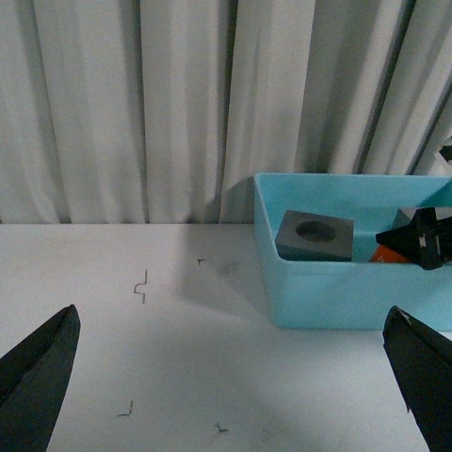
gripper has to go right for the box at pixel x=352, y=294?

Yes

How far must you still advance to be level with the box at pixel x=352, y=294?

Still 24.0 cm.

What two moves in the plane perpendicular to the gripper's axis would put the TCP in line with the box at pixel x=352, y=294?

Move the gripper 16.8 cm right and 19.2 cm down.

